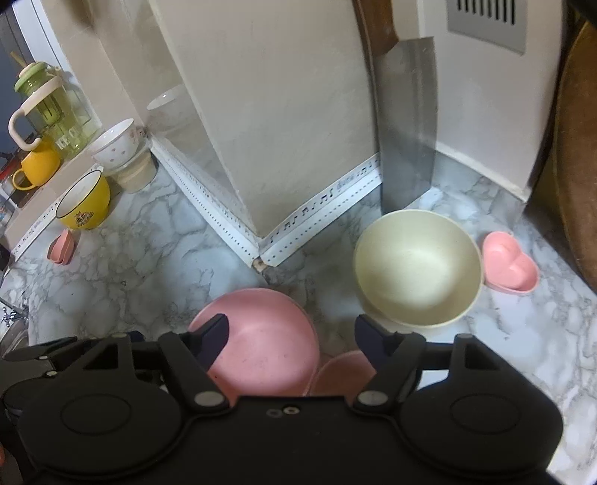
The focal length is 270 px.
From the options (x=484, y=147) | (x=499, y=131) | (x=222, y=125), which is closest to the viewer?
(x=222, y=125)

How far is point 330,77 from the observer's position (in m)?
0.179

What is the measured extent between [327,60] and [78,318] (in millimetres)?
467

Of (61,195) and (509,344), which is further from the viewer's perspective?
(61,195)

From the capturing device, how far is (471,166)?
0.856 ft

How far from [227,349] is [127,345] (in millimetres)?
194

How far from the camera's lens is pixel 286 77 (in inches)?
6.28

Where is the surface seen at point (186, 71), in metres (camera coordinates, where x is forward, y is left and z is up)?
(0.120, 0.058, 0.100)

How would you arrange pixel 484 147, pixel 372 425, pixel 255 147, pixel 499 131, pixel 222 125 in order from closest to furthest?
pixel 372 425
pixel 222 125
pixel 255 147
pixel 499 131
pixel 484 147

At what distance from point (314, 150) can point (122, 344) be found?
0.197m

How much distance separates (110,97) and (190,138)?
0.441m

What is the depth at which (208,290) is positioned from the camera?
1.023 ft

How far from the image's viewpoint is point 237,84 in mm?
144

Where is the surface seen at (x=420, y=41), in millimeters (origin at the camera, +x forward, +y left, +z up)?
(176, -117, 193)

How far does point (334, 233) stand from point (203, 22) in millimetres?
225

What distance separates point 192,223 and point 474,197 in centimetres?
38.4

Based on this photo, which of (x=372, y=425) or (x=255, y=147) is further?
(x=255, y=147)

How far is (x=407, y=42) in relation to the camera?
17.1 cm

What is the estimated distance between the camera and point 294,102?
0.177 meters

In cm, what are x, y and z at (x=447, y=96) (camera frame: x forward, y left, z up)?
(23.1, -17.0, 17.2)

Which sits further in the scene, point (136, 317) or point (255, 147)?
point (136, 317)

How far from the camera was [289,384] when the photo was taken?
0.226m

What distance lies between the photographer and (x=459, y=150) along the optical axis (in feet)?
0.888
